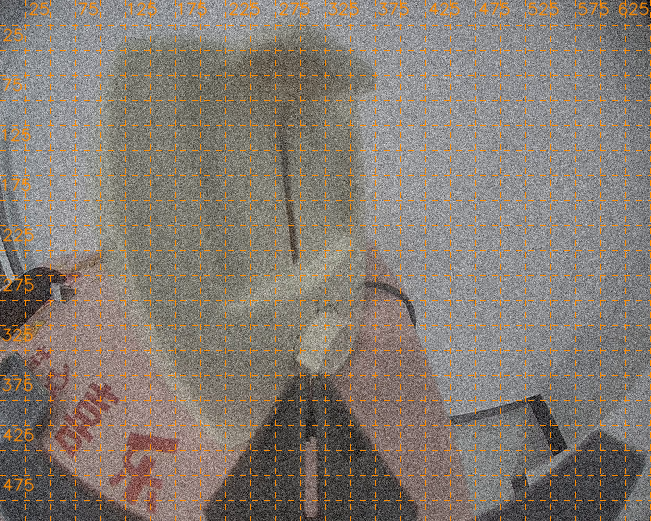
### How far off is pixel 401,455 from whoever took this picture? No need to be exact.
About 7cm.

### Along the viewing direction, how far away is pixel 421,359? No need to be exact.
About 13cm.

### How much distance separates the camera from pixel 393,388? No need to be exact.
About 11cm.

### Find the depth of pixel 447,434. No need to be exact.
About 8cm.

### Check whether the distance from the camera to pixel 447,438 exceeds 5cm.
Yep.

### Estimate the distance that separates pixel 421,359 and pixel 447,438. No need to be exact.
About 6cm.

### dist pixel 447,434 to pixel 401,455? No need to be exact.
About 3cm.

